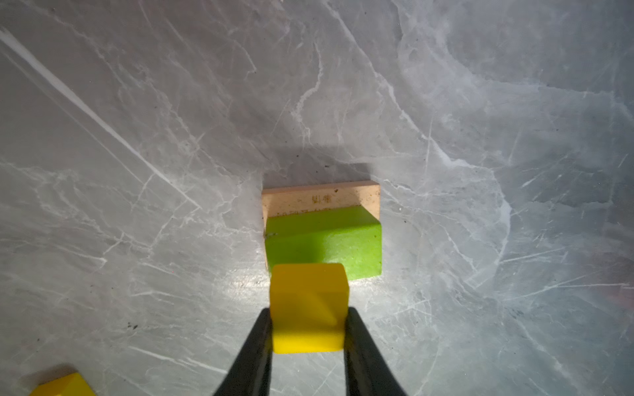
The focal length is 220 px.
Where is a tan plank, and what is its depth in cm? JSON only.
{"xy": [285, 201], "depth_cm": 13.5}
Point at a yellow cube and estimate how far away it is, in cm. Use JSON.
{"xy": [309, 287], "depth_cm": 8.4}
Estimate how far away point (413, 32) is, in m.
0.135
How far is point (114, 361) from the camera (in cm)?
16.3
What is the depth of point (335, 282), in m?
0.086
